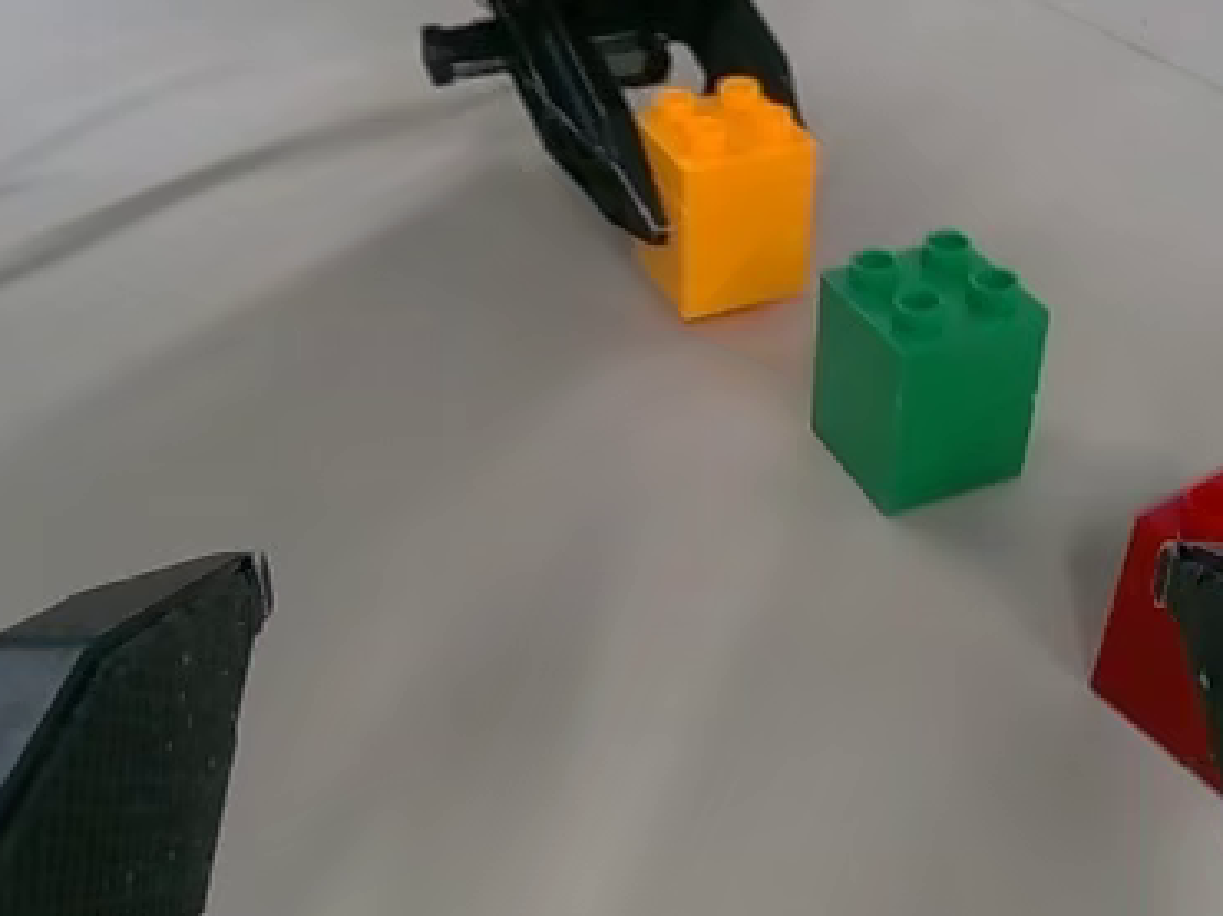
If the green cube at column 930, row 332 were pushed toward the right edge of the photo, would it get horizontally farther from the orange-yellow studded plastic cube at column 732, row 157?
yes
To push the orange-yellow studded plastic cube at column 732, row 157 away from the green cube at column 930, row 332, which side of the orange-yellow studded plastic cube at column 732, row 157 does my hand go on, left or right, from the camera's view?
right
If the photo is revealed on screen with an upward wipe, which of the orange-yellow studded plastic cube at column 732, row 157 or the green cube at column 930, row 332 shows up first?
the green cube
